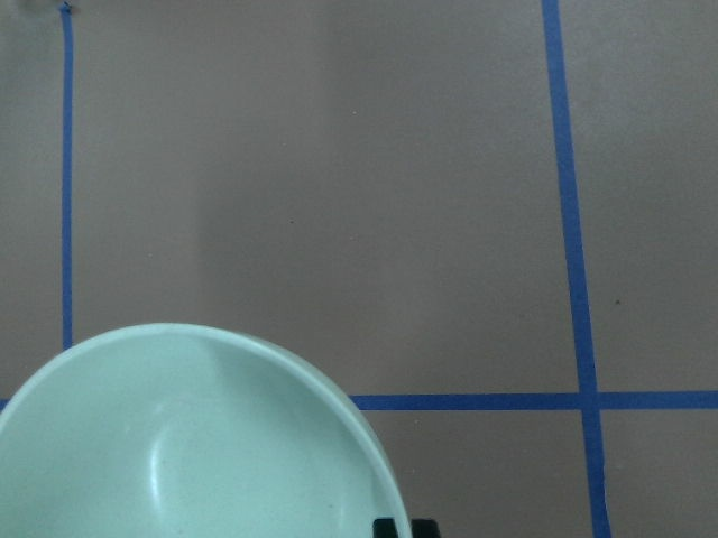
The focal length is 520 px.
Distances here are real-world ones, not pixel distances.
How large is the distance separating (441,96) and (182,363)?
25.5cm

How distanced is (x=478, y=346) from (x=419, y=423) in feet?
0.207

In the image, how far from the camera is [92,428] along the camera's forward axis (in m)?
0.187

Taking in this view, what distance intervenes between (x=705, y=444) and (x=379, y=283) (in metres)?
0.210

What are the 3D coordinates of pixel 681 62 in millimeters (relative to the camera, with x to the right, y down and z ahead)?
(194, -124, 310)

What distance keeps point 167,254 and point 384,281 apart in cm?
17.9

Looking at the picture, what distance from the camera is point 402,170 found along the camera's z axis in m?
0.358

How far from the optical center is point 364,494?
0.598 feet

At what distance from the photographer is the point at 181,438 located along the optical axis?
19.3 cm

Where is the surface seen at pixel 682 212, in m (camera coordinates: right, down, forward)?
(0.190, -0.033, 0.302)

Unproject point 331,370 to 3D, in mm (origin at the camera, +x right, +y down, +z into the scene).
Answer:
(-18, 71, 360)

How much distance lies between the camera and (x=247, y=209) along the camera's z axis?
39.3cm

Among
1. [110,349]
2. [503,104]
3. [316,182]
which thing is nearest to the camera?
[110,349]

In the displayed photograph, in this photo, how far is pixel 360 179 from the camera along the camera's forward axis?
0.367m

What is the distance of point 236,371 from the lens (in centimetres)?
19.0

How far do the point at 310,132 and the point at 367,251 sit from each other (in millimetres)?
100

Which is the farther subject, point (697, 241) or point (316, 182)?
point (316, 182)

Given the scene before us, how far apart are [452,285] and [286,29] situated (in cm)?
23.3

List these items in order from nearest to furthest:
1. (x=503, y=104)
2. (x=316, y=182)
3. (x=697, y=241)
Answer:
(x=697, y=241)
(x=503, y=104)
(x=316, y=182)

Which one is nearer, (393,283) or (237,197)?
(393,283)

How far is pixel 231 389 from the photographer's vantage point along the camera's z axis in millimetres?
191

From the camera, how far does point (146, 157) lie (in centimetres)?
42.7
